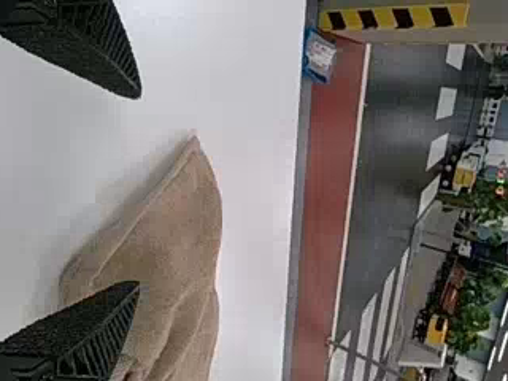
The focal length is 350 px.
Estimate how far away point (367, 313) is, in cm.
465.5
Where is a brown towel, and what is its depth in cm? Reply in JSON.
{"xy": [156, 250], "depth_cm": 31.3}
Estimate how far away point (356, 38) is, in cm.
245.6
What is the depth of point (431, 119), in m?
5.623
